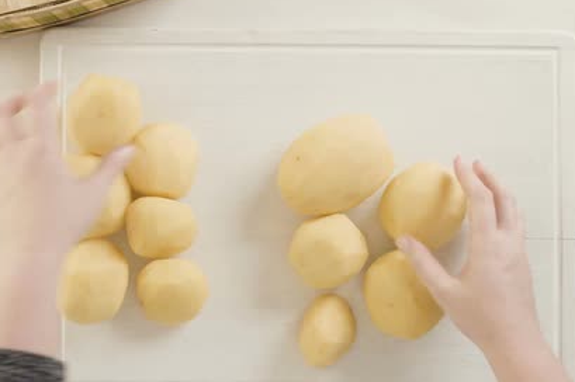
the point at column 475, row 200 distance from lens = 0.99 meters
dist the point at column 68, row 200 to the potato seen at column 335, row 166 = 0.23 meters
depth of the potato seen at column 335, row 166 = 0.99 meters
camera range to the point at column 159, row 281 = 1.01 meters
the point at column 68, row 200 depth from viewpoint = 0.90 meters
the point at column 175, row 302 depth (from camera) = 1.01 meters
